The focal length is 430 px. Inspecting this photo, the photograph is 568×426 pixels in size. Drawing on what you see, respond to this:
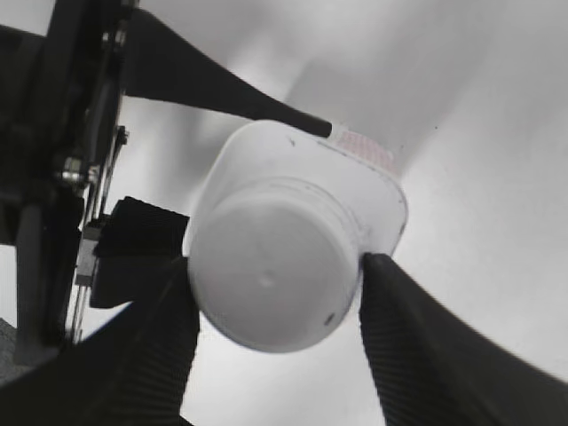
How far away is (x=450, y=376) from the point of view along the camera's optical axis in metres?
0.067

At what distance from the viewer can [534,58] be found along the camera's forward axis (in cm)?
18.3

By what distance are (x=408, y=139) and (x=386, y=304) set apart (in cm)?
12.2

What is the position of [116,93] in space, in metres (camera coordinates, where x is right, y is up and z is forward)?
(-0.054, 0.033, 0.141)

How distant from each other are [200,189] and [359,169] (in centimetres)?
13.7

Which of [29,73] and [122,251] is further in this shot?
[122,251]

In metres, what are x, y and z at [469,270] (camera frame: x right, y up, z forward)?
(0.089, -0.036, 0.213)

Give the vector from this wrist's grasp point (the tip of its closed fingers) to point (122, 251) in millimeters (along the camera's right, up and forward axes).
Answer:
(-52, 8, 21)

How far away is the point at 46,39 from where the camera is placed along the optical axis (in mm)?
119

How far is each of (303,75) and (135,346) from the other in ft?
0.518

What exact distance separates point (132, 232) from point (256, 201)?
0.080m

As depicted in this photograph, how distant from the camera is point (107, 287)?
13.9cm

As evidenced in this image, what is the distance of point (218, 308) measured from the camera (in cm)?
10.1

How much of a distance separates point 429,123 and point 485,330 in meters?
0.107

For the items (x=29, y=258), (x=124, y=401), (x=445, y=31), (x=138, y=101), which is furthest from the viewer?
(x=138, y=101)

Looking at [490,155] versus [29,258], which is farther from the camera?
[490,155]

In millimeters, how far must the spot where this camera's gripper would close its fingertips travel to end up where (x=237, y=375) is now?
165

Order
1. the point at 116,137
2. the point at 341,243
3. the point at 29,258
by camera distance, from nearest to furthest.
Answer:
the point at 341,243 < the point at 29,258 < the point at 116,137

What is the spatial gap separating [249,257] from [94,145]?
0.064 meters

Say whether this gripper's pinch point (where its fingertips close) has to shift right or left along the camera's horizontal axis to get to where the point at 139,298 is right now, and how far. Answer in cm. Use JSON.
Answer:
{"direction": "left", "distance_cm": 3.0}

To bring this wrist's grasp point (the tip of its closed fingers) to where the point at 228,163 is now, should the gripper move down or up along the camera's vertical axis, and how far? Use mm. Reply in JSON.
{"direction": "up", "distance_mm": 35}

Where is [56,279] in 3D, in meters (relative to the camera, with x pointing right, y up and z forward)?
(-0.078, -0.028, 0.149)

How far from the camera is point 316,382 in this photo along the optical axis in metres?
0.251

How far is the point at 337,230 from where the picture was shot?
9.3 cm

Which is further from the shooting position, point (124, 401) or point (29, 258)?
point (29, 258)

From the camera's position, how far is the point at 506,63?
0.186m

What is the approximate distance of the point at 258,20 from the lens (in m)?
0.204
